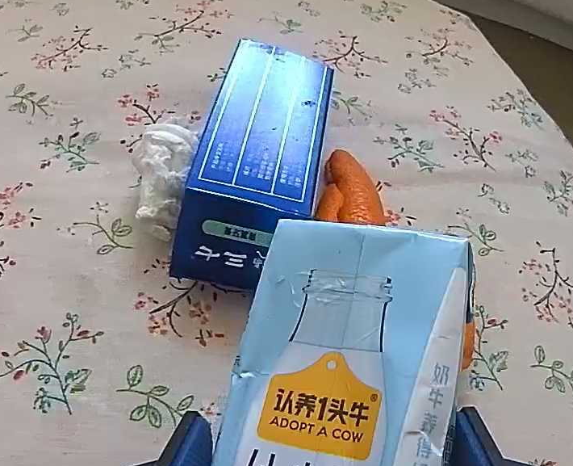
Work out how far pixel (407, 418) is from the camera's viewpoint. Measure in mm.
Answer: About 94 millimetres from the camera.
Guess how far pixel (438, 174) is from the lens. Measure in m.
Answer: Somewhere near 0.291 metres.
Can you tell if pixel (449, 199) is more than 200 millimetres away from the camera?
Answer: Yes.
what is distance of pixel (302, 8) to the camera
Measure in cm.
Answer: It's about 38.1 centimetres away.
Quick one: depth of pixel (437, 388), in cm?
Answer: Maybe 9.7 centimetres.
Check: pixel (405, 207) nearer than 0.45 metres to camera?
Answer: Yes.
